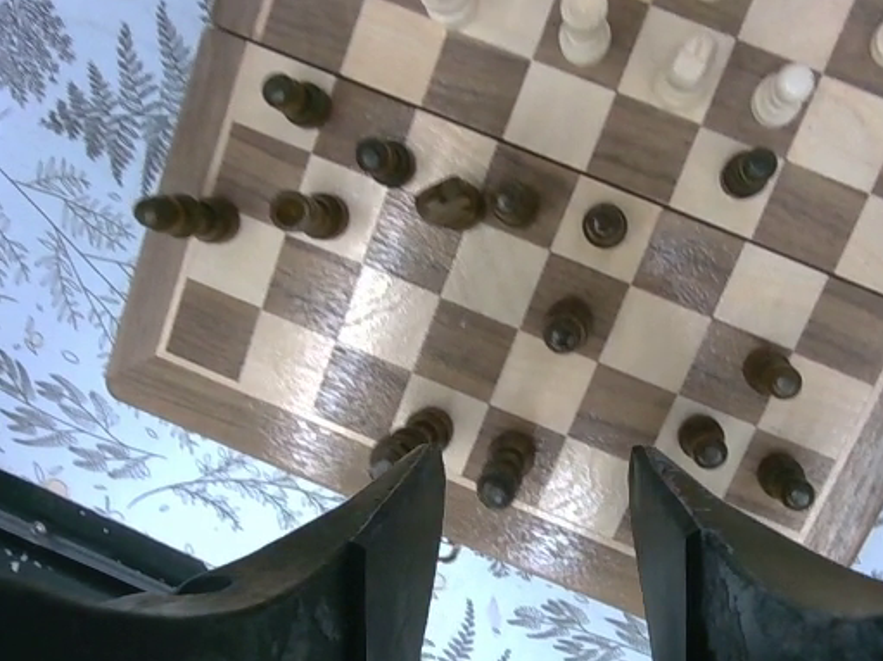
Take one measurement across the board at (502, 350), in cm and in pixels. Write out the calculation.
Real size ~ 25.6 cm
Edge pixels: (227, 242), (881, 499)
Size in the image = sqrt((881 - 227)**2 + (499 - 242)**2) = 703 px
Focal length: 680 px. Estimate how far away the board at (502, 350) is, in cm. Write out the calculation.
Depth = focal length * real size / size in the image = 680 * 25.6 / 703 = 24.8 cm
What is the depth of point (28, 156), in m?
0.275
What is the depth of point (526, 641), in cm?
29.0
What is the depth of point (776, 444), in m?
0.242
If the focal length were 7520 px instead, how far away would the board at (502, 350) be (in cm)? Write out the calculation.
Depth = focal length * real size / size in the image = 7520 * 25.6 / 703 = 273.8 cm
